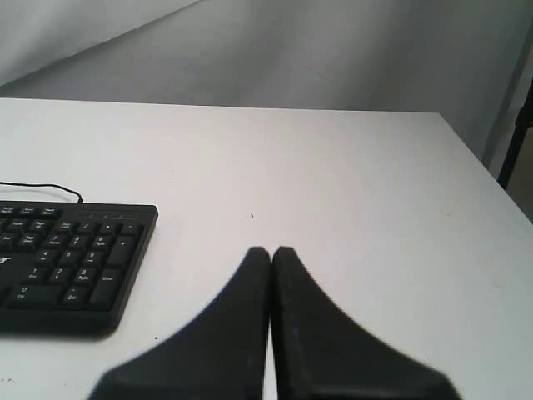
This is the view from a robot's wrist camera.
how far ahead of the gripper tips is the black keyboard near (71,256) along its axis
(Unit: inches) The black keyboard near (71,256) is 7.8 in ahead.
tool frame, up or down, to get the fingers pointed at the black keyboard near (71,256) You'd move down.
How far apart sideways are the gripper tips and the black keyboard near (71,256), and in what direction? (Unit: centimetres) From here, 15.9 cm to the left.
